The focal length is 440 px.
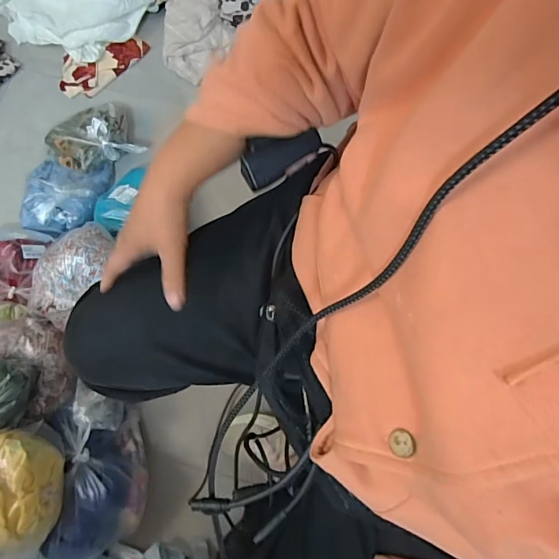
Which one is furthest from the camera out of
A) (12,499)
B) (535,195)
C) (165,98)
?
(165,98)

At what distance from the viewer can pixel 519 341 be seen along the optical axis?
229 mm

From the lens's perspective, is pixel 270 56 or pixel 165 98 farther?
pixel 165 98

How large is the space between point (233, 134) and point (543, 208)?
216mm

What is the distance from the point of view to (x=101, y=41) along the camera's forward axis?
0.948m

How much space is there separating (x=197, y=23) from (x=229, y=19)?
0.086m

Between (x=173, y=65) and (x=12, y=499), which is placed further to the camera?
(x=173, y=65)

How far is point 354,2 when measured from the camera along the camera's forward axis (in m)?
0.266

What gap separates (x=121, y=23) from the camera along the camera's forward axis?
3.148 feet

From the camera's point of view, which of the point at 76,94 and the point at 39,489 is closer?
the point at 39,489

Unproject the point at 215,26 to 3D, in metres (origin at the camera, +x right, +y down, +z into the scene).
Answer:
(-0.160, -0.642, 1.021)

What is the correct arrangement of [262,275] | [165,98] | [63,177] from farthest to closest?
[165,98]
[63,177]
[262,275]

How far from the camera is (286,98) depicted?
0.331 m

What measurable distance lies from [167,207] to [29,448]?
52.8cm

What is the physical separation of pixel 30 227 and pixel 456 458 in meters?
0.890

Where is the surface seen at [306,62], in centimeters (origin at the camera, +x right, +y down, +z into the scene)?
(2.0, -16.5, 32.0)

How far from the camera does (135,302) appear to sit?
0.450 metres

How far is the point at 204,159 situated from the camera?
355mm

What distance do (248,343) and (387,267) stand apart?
0.231 metres

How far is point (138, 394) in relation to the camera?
523mm

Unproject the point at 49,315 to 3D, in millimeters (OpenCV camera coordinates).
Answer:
(-416, 65, 750)

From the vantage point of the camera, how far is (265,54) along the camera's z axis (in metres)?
0.318

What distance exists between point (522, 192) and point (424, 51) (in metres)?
0.091
